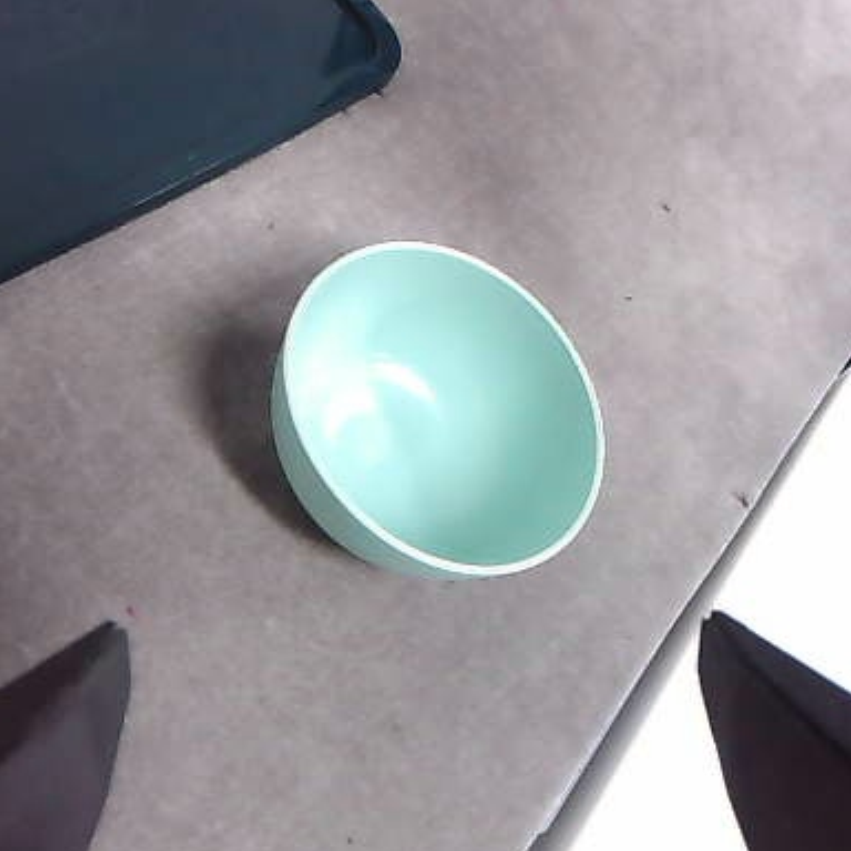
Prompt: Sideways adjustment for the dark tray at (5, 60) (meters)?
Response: 0.150 m to the left

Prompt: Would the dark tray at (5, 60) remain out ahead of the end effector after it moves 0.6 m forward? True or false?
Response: false

